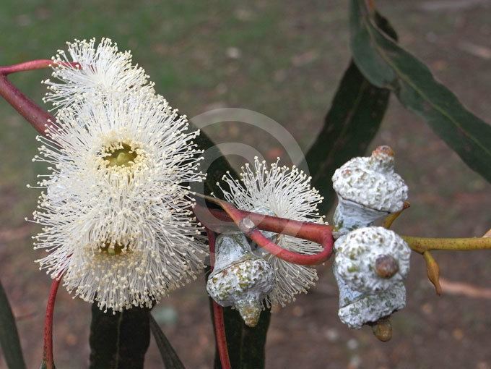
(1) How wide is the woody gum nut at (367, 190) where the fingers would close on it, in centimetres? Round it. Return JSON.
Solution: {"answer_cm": 2}
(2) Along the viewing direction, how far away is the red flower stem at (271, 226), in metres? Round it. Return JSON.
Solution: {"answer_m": 0.24}
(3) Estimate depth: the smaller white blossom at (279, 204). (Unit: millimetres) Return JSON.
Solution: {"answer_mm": 270}
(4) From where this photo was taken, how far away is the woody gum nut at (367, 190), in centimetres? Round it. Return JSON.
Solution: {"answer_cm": 22}
